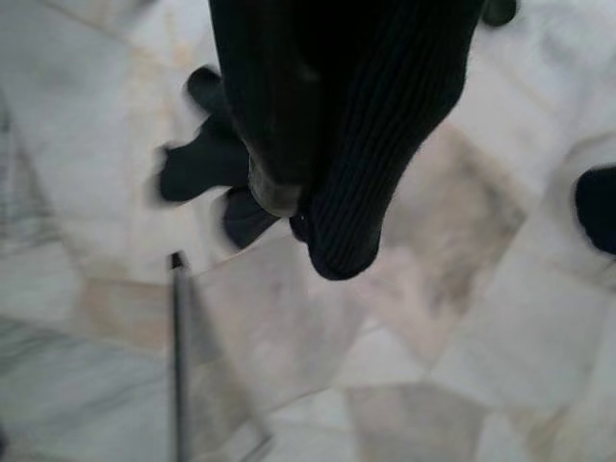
Question: I wonder if the marble floor near (462, 338) is further away from the camera than the surface at (124, 175).
[A] Yes [B] No
Answer: A

Question: Which would the camera see as farther away: the surface at (26, 446) or the surface at (523, 157)?
[A] the surface at (26, 446) [B] the surface at (523, 157)
Answer: A

Question: Of the surface at (585, 349) and the surface at (25, 233), which sits deeper in the scene?
[A] the surface at (585, 349) [B] the surface at (25, 233)
Answer: A

Question: Find the depth of the surface at (208, 273).
[A] 649 millimetres [B] 2380 millimetres [C] 1243 millimetres [D] 4557 millimetres
Answer: A

Question: Compute the depth of the surface at (566, 49) in camera coordinates.
[A] 296 millimetres [B] 598 millimetres
Answer: B

